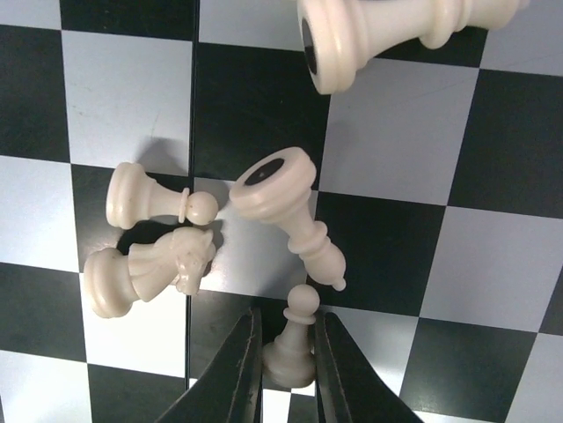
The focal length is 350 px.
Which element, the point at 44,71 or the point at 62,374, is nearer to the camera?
the point at 44,71

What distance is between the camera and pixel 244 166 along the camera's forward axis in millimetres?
85

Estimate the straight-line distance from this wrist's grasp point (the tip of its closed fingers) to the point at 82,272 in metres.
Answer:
0.061

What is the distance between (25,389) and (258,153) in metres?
0.111

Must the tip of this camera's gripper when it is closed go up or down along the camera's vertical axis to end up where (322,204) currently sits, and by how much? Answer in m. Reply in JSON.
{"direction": "up", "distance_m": 0.035}

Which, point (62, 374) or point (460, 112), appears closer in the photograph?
point (460, 112)

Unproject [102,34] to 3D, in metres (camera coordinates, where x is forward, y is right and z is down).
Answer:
(0.079, -0.041, -0.041)

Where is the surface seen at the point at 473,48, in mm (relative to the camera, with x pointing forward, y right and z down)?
(74, 43, -36)

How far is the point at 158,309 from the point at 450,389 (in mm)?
87

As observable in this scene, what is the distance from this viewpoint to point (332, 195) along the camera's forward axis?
8.5 cm

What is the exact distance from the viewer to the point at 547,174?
0.080 m

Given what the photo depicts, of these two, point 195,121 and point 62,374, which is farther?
point 62,374

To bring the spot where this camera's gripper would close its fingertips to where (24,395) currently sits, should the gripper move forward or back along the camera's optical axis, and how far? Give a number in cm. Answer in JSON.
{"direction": "forward", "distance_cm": 1.8}

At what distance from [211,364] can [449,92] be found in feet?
0.251

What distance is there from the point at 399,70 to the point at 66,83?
0.260ft

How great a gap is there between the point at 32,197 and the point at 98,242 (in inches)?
0.83

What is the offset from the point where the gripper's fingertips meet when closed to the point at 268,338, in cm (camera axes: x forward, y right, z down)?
(0.3, -0.5, 0.3)

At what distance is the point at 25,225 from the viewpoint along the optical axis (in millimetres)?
95

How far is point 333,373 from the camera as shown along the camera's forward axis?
0.200 feet

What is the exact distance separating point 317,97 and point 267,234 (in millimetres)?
36

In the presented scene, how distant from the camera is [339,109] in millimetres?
80

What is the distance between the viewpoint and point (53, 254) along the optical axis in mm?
97

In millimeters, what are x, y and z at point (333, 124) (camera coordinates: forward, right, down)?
(81, 13, -21)

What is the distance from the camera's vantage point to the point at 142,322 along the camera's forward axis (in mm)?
101

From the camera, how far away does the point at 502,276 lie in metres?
0.088
